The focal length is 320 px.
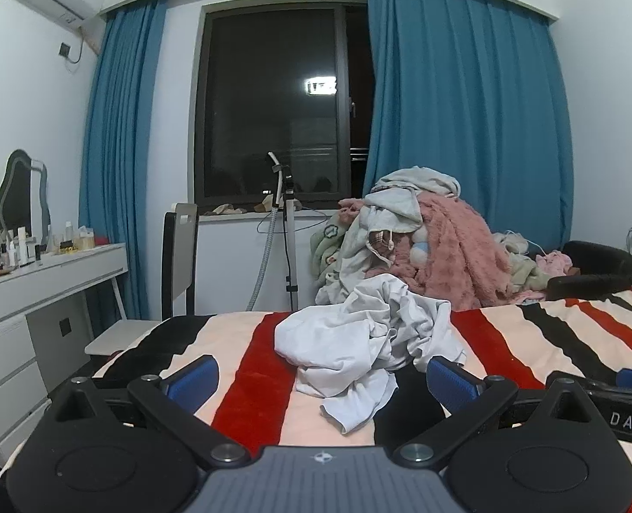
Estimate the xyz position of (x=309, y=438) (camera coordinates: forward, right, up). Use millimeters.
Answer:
(325, -8, -206)

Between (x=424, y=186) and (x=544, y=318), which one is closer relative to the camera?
(x=544, y=318)

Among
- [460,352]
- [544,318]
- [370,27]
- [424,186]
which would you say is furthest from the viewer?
[370,27]

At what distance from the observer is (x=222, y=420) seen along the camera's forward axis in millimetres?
348

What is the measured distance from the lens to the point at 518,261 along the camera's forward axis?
123.1 centimetres

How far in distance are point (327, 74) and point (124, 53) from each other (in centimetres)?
134.0

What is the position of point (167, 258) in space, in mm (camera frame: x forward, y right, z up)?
(1008, -502, -1)

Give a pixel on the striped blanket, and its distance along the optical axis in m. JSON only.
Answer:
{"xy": [515, 339], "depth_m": 0.542}

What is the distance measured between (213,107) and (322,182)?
838 millimetres

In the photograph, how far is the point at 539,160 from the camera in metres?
1.615

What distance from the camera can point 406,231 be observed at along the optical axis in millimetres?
1231

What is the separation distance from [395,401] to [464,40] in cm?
208.3

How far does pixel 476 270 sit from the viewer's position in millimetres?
1119

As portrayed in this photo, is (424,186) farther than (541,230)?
No

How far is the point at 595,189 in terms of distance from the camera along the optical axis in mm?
1392

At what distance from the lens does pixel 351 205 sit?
1401mm

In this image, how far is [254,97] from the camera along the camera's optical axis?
1767 mm

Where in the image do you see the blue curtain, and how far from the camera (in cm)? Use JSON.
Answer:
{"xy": [463, 109], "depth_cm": 157.7}

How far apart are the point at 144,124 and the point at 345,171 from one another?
4.134 ft
